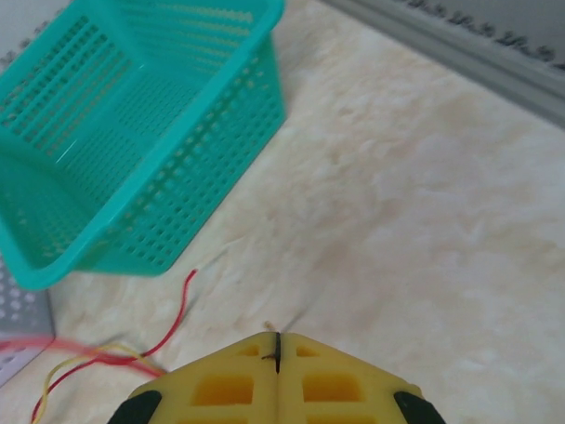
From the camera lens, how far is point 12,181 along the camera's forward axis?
34.9 cm

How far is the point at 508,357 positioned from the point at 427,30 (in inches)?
12.08

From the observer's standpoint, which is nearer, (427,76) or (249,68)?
(249,68)

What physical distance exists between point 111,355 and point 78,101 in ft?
1.111

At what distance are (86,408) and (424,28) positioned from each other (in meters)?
0.454

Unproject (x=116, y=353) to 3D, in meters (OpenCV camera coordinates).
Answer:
(-0.136, 0.116, 0.294)

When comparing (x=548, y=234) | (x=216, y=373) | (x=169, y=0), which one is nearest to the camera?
(x=216, y=373)

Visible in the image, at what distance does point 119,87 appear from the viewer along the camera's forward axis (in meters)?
0.492

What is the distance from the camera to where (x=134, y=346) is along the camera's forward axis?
0.954 ft

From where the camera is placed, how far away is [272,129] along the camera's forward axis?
1.074 feet

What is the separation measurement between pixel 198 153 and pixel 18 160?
304mm

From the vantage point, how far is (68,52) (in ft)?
1.467

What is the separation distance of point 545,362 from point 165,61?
479 millimetres

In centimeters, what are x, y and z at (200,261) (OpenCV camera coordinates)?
(-6.9, 4.2, 30.4)

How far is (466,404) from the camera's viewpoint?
0.616ft

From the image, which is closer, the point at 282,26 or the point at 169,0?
the point at 169,0

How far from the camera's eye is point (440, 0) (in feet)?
1.187

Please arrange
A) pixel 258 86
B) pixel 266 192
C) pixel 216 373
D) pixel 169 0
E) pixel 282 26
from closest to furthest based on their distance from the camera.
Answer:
pixel 216 373
pixel 258 86
pixel 266 192
pixel 169 0
pixel 282 26

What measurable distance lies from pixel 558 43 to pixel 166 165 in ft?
1.025

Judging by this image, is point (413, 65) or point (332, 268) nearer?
point (332, 268)

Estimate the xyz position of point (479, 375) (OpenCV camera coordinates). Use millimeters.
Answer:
(104, 86, 191)

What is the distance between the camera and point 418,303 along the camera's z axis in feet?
0.723

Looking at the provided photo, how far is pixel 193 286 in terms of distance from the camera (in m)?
0.295
